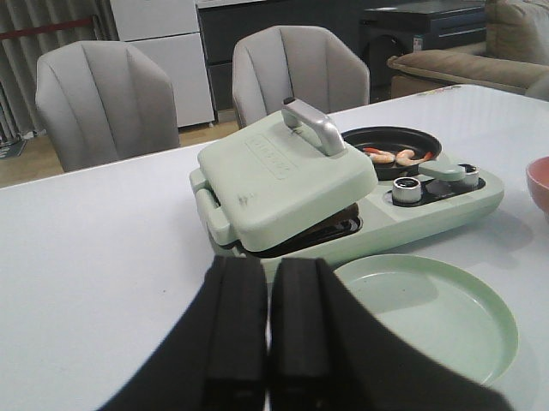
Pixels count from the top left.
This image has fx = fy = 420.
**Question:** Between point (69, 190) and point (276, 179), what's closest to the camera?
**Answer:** point (276, 179)

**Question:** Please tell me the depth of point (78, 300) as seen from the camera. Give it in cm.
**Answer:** I'd say 49.9 cm.

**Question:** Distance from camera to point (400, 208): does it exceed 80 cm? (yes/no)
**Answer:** No

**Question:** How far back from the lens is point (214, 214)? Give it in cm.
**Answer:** 48.0 cm.

